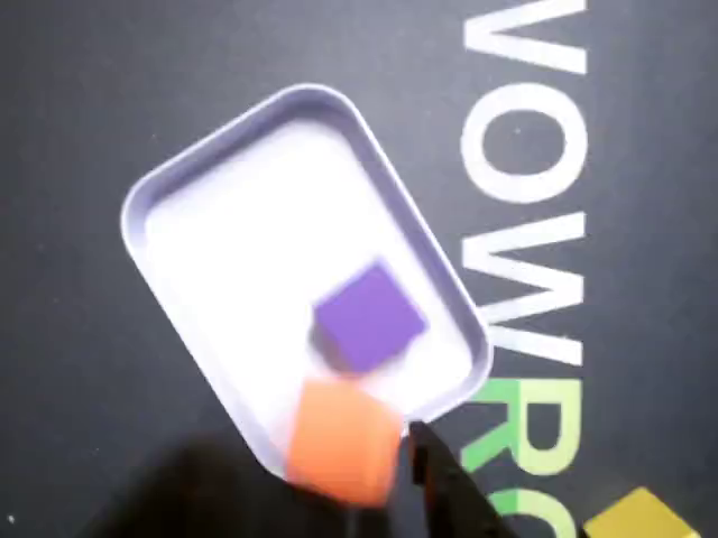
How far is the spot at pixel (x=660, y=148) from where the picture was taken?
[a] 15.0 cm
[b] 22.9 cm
[a] 15.0 cm

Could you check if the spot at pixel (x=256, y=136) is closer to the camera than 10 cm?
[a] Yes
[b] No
[b] No

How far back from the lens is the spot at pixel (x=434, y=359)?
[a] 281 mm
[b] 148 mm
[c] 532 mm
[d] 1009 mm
[b] 148 mm

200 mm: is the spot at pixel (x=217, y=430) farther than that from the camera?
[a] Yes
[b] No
[b] No

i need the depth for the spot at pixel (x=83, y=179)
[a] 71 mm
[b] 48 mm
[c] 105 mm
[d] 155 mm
[d] 155 mm

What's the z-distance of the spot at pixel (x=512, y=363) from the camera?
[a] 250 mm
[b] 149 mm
[b] 149 mm

